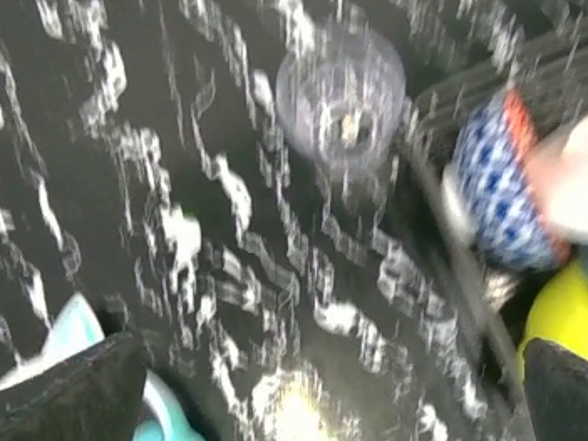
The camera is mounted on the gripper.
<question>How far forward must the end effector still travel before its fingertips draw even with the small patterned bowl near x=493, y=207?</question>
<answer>Approx. 19.1 cm</answer>
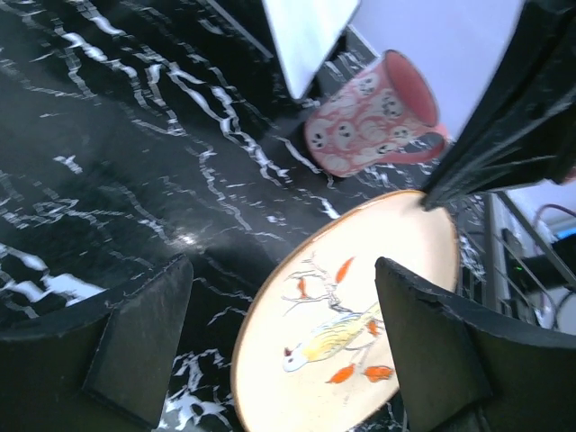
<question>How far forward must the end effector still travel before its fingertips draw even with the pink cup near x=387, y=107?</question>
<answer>Approx. 20.2 cm</answer>
